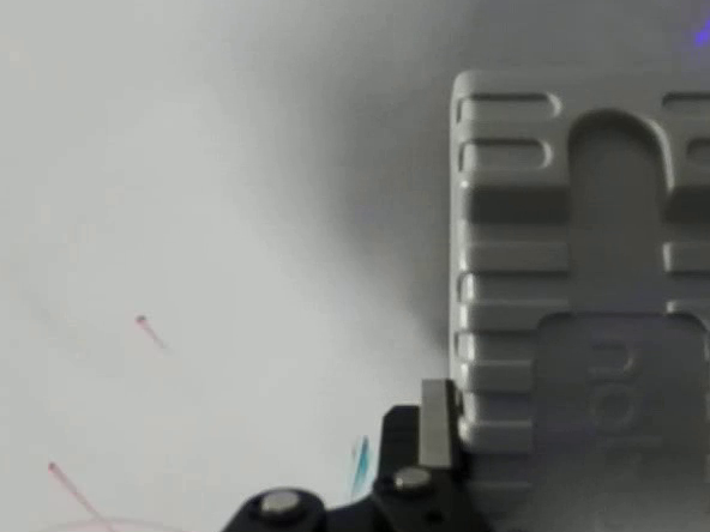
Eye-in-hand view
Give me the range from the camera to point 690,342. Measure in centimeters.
13.4
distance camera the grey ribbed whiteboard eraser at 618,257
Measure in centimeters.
13.7
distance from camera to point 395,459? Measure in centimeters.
13.4
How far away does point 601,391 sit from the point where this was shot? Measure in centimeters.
13.4
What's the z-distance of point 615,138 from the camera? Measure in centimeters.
14.2
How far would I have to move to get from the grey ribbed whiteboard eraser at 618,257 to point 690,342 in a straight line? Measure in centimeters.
1.9
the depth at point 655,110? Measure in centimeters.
14.1
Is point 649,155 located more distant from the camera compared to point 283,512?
Yes.
